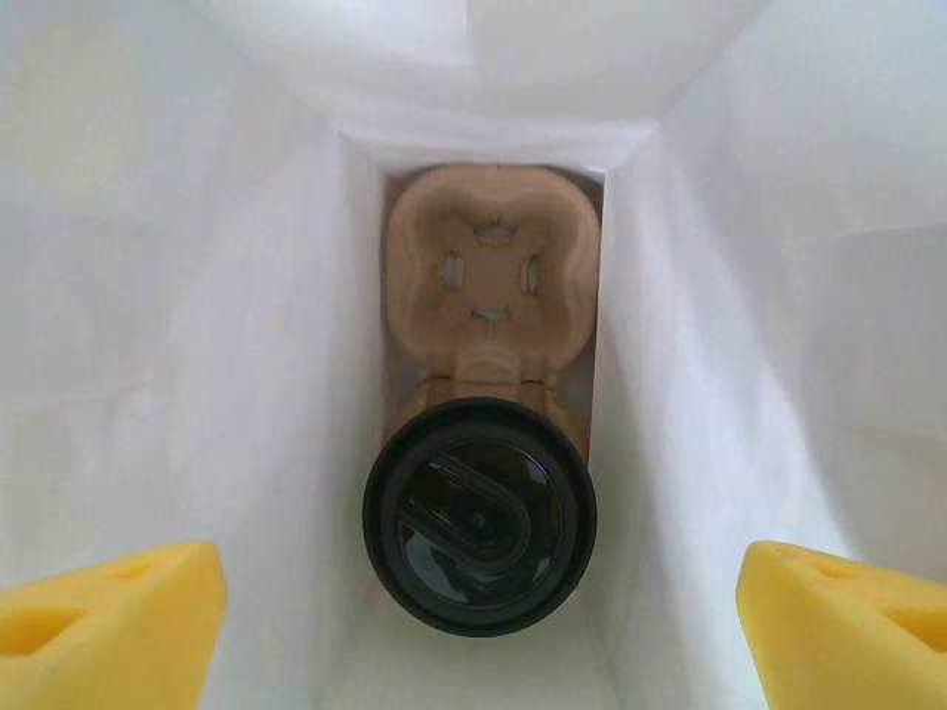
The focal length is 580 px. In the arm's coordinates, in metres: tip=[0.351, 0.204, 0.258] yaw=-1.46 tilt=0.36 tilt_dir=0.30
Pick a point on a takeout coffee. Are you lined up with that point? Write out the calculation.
Takeout coffee: pixel (480, 515)
Where the gripper would land: (504, 411)
Error right in the image ≈ -0.010 m
Error up in the image ≈ -0.040 m
Image right, in the arm's axes = (cos(yaw), sin(yaw)) = (cos(-1.46), sin(-1.46)) = (0.111, -0.994)
Image up, in the arm's axes = (-sin(yaw), cos(yaw)) = (0.994, 0.111)
Move = error right · image right + error up · image up = -0.010 · (0.111, -0.994) + (-0.040) · (0.994, 0.111) = (-0.041, 0.006) m
Goal = tip + move = (0.351, 0.204) + (-0.041, 0.006) = (0.310, 0.210) m
Length of the move = √((-0.041)² + 0.006²) = 0.041 m
Lined up (within 0.02 m)? 0.041 ≥ 0.02, so no
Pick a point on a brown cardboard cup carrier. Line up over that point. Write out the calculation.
Brown cardboard cup carrier: pixel (491, 266)
Where the gripper would land: (504, 411)
Error right in the image ≈ -0.011 m
Error up in the image ≈ 0.058 m
Image right, in the arm's axes = (cos(yaw), sin(yaw)) = (cos(-1.46), sin(-1.46)) = (0.111, -0.994)
Image up, in the arm's axes = (-sin(yaw), cos(yaw)) = (0.994, 0.111)
Move = error right · image right + error up · image up = -0.011 · (0.111, -0.994) + 0.058 · (0.994, 0.111) = (0.056, 0.017) m
Goal = tip + move = (0.351, 0.204) + (0.056, 0.017) = (0.407, 0.221) m
Length of the move = √(0.056² + 0.017²) = 0.059 m
Already lined up (within 0.02 m)? 0.059 ≥ 0.02, so no
